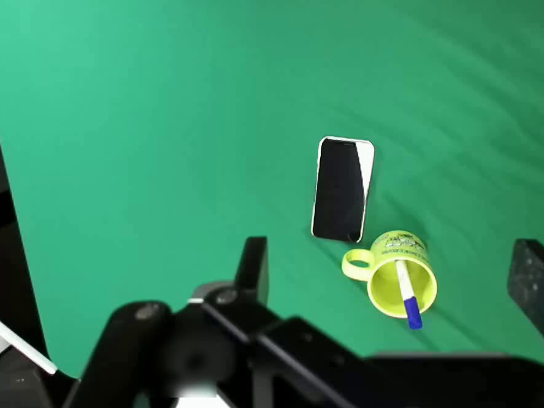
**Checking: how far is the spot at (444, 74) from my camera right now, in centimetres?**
56 centimetres.

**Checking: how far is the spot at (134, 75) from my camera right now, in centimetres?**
64 centimetres.

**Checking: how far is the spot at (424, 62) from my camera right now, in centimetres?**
56 centimetres.

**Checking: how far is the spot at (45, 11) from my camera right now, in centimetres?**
64 centimetres.

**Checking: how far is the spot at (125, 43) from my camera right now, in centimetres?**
63 centimetres.

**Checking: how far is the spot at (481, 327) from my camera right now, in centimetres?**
66 centimetres.

